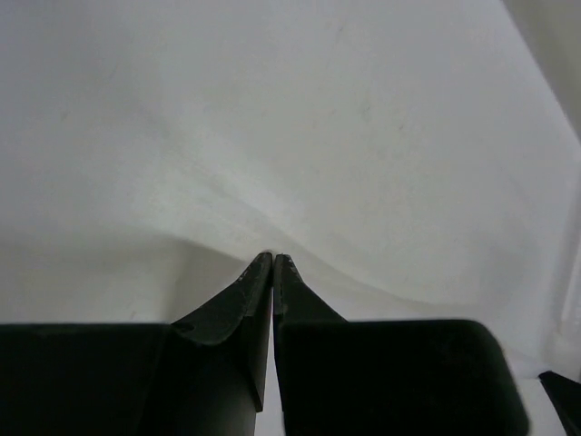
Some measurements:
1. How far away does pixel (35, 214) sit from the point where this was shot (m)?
0.160 m
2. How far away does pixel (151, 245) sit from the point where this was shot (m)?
0.190 m
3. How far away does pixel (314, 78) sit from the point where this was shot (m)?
0.244 m
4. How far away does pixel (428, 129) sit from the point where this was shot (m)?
0.323 m
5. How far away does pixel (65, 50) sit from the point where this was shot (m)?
0.162 m
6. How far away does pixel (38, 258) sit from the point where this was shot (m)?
0.161 m
